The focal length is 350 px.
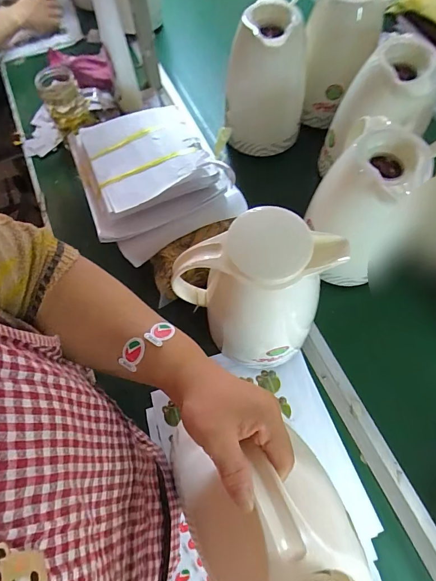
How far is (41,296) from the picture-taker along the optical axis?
0.313 m

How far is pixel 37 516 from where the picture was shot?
198mm

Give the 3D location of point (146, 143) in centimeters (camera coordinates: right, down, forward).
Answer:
(-12.5, -25.6, 61.2)

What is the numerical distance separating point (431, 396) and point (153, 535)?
0.494 meters

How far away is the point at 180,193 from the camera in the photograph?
568mm

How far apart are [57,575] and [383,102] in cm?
68.1

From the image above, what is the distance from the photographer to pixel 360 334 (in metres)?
0.637

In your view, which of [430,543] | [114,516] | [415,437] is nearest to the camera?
[114,516]

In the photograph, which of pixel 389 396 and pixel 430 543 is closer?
pixel 430 543

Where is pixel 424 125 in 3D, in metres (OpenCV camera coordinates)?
(0.342, -0.274, 0.583)

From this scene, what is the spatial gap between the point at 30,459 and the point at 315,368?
450 mm

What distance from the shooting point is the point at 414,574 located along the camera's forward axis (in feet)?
1.477

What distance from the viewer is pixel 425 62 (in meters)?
0.551

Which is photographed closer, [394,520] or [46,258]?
[46,258]

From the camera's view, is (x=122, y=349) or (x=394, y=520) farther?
(x=394, y=520)

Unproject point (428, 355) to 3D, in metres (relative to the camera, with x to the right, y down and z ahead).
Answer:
(0.354, 0.110, 0.596)

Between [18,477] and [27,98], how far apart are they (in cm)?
110.7

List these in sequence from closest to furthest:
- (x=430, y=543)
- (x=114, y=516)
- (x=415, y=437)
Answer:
(x=114, y=516) → (x=430, y=543) → (x=415, y=437)

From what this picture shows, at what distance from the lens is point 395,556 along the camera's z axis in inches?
18.14

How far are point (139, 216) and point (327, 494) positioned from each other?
44.5 cm

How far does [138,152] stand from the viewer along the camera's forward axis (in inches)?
24.07

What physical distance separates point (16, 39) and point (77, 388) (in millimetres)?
1110

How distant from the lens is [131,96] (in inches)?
31.43
